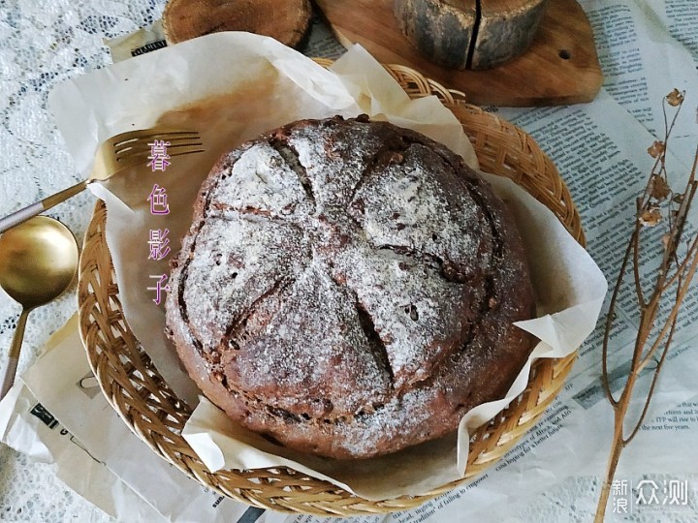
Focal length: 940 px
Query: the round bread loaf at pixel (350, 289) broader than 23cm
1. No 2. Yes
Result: 1.
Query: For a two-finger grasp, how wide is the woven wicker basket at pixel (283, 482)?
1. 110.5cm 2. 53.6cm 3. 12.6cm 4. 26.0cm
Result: 4.
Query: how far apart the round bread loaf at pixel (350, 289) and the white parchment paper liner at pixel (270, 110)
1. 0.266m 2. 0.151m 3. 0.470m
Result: 2.
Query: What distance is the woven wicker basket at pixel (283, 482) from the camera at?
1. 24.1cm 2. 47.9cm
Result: 2.
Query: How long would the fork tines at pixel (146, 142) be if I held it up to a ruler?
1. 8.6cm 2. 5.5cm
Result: 2.
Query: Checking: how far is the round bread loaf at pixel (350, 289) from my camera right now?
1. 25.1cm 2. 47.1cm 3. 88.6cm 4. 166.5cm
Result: 2.
